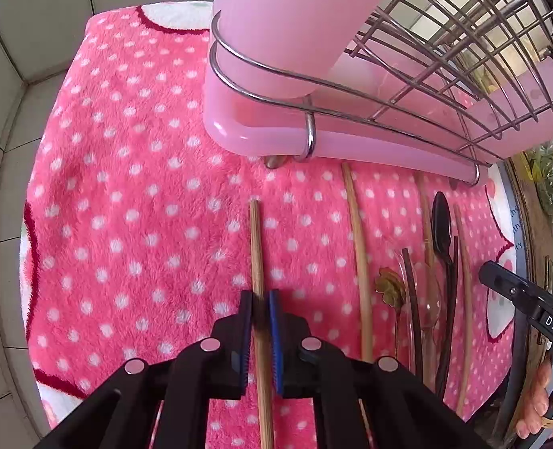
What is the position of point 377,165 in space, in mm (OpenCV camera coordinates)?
(75, -44, 168)

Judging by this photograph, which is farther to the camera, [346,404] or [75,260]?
[75,260]

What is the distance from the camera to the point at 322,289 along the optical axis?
134mm

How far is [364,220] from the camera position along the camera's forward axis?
154 mm

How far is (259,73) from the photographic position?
0.09 metres

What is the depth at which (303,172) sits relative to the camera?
146mm

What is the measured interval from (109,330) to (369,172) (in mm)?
188

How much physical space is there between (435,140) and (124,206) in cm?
20.6

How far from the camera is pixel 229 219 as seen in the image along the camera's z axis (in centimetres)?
12.7

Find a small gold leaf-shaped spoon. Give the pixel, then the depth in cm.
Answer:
[390,289], 14.5 cm

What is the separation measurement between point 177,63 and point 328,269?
172 millimetres

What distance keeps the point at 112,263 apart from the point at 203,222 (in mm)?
53

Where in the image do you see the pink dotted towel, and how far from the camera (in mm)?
[136,212], 112 mm

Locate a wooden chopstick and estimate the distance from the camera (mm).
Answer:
(256, 244), 127 mm

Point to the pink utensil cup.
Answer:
(287,24)

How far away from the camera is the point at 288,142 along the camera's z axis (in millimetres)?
114

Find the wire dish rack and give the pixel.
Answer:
(444, 65)

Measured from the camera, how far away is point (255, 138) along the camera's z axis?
0.11 meters

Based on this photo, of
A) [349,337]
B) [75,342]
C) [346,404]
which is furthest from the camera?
[349,337]

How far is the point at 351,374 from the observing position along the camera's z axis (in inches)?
2.42

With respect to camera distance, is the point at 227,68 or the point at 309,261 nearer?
the point at 227,68

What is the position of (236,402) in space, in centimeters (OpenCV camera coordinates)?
(-2.0, 9.6, 10.6)
